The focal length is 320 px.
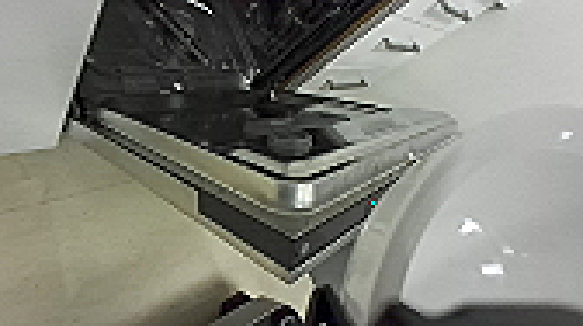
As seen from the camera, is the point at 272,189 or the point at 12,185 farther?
the point at 12,185

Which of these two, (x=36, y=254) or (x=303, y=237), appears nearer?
(x=303, y=237)

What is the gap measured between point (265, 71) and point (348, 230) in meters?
0.808

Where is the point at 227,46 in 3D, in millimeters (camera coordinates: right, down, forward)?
(-224, -408, 1102)

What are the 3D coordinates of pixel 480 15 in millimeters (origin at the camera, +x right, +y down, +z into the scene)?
(619, -484, 1030)

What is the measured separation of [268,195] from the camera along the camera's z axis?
1.053 ft

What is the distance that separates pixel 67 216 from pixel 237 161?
2.257 ft

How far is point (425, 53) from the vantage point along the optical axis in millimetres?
1168

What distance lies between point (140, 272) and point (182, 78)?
1.887 ft

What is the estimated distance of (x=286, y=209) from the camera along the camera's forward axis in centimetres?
31.7

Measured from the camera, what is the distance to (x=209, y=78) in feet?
3.359

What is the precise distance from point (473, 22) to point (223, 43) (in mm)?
846

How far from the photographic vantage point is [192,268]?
94.6 cm

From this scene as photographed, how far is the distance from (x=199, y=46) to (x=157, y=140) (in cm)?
69.8

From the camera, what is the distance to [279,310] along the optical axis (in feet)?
2.511

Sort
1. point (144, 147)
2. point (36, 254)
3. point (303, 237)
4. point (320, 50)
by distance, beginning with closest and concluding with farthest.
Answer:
point (303, 237) → point (144, 147) → point (36, 254) → point (320, 50)

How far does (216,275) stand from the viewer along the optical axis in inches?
38.87

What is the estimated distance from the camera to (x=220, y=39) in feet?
3.608

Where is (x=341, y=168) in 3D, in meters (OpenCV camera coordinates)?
(0.056, 0.006, 0.352)

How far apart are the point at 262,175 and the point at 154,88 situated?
699 millimetres

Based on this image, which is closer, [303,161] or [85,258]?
[303,161]

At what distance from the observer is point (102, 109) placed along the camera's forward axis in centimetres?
60.3

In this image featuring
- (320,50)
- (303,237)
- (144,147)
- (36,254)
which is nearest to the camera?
(303,237)
